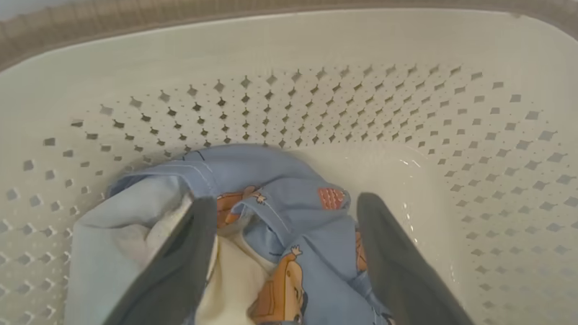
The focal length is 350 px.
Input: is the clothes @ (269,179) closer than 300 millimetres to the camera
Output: yes
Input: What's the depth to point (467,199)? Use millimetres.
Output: It's roughly 229 millimetres from the lens.
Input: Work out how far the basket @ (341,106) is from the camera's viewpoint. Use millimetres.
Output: That's 195 millimetres.
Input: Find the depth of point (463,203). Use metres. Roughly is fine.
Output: Estimated at 0.23 metres.
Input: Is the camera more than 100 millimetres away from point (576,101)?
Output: yes
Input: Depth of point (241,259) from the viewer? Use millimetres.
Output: Its depth is about 201 millimetres.
